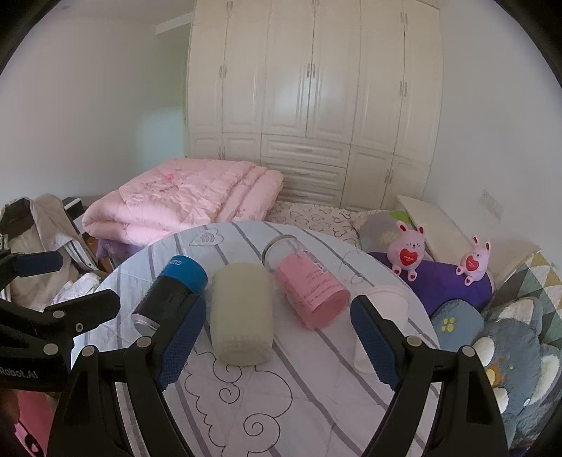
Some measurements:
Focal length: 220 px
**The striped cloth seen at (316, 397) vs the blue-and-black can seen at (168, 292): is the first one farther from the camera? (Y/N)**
N

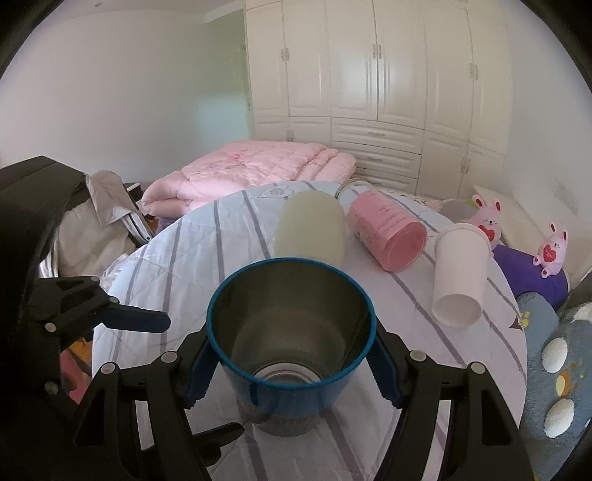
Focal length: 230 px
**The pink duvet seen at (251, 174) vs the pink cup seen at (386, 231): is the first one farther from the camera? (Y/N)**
Y

